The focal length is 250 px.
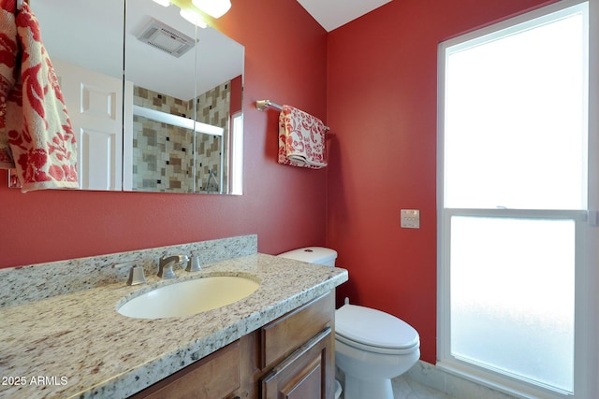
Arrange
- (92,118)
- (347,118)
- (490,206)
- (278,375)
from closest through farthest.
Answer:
(278,375) → (92,118) → (490,206) → (347,118)

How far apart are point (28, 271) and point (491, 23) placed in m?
2.20

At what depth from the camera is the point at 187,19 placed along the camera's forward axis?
1.04 metres

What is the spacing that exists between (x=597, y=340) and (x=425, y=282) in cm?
70

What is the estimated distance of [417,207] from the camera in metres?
1.51

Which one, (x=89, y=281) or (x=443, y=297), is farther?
(x=443, y=297)

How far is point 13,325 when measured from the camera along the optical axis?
21.2 inches

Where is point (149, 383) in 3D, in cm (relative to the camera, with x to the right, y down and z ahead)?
(-25, 31, 41)

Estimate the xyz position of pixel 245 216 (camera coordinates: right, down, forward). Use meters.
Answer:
(-0.28, 0.09, 1.29)

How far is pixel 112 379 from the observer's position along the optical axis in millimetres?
368

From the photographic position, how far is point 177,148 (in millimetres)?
1022

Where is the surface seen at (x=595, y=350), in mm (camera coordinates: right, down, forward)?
(1321, 676, 1096)

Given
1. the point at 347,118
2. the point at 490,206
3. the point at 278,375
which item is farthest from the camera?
the point at 347,118

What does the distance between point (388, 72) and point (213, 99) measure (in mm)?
1157

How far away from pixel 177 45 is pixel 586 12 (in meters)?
1.87

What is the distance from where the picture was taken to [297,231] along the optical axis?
5.32 feet

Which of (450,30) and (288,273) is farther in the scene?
(450,30)

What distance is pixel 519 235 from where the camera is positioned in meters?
1.29

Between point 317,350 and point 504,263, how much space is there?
3.85 ft

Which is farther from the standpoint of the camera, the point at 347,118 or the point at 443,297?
the point at 347,118

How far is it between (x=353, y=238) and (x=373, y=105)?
0.94m

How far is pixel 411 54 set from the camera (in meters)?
1.54

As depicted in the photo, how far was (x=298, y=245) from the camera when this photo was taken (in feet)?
5.32
